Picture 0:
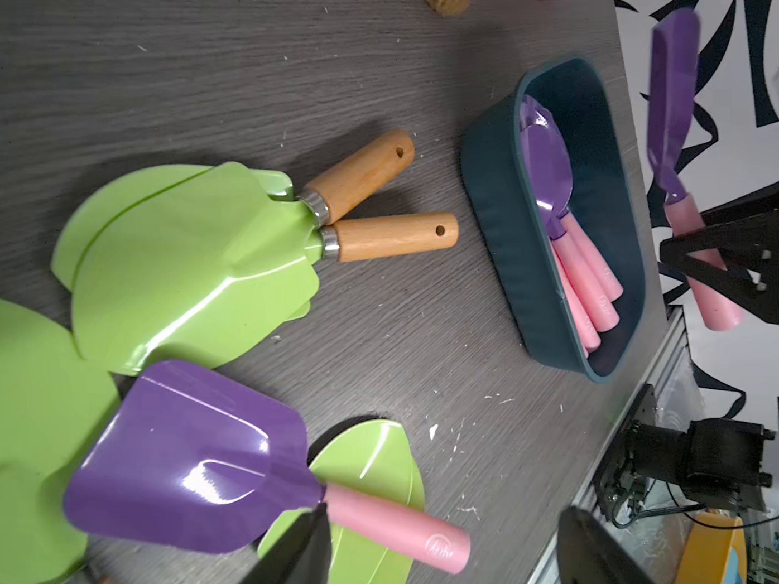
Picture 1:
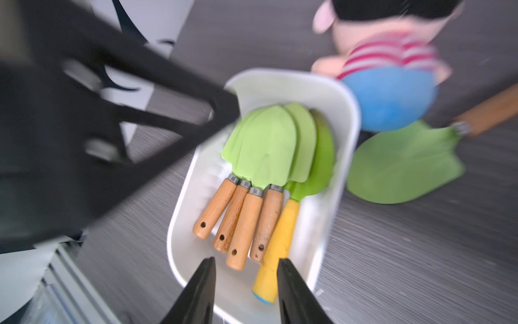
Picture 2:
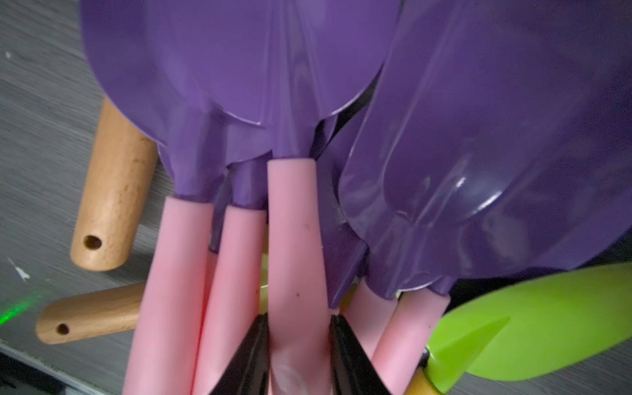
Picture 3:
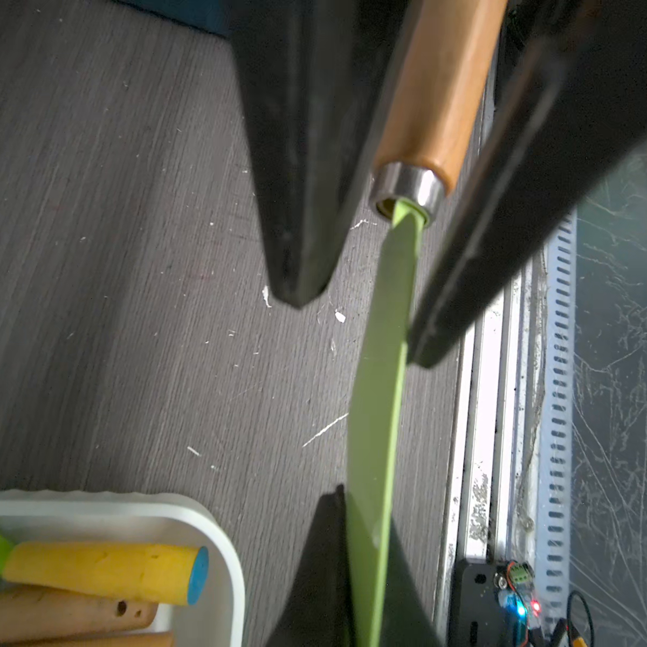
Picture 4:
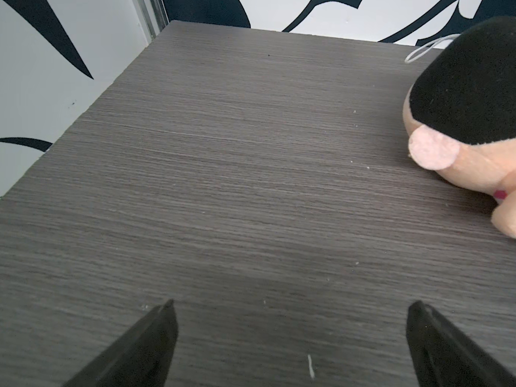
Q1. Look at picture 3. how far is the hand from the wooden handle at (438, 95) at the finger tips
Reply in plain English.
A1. 0.100 m from the fingertips.

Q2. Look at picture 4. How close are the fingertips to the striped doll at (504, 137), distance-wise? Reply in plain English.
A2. Close to 0.158 m.

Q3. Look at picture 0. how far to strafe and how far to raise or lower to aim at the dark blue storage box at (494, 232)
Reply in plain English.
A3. Adjust 0.045 m to the right and 0.015 m up.

